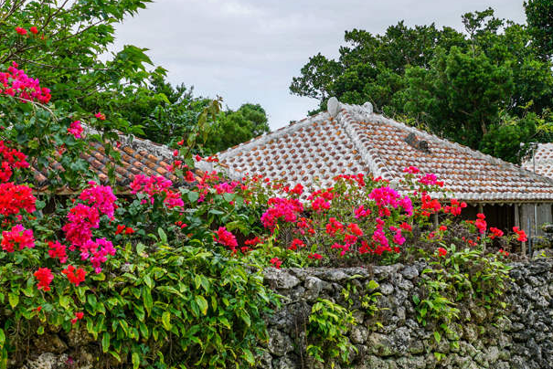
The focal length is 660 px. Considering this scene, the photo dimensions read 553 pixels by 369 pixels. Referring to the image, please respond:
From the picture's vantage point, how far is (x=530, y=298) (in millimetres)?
7764

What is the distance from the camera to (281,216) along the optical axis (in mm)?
6524

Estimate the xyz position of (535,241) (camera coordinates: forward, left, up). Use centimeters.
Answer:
(1465, -561, -124)

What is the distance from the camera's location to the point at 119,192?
19.4 feet

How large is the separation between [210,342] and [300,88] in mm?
36129

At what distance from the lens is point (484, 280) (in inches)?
284

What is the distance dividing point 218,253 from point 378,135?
494 inches

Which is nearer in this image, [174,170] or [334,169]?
[174,170]

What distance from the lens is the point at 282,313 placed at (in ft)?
18.4

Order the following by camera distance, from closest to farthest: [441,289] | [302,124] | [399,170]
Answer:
1. [441,289]
2. [399,170]
3. [302,124]

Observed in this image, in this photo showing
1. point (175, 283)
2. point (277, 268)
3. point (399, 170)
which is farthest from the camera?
point (399, 170)

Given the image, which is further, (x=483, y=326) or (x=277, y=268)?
(x=483, y=326)

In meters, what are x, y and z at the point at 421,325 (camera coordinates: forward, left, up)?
(6.64, -1.44, -1.40)

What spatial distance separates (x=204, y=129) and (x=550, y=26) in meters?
14.5

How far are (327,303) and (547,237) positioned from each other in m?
10.3

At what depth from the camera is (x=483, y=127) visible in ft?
74.1

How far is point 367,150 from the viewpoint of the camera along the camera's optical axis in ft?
51.8

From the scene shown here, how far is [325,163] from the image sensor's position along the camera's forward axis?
52.8 feet

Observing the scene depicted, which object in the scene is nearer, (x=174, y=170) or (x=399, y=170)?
(x=174, y=170)

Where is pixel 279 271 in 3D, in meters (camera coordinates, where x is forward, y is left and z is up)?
(5.66, -0.02, -0.75)

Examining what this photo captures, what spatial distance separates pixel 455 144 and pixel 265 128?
14.5 m

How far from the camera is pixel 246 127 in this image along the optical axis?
962 inches

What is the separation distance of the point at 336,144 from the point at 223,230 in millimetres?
11871
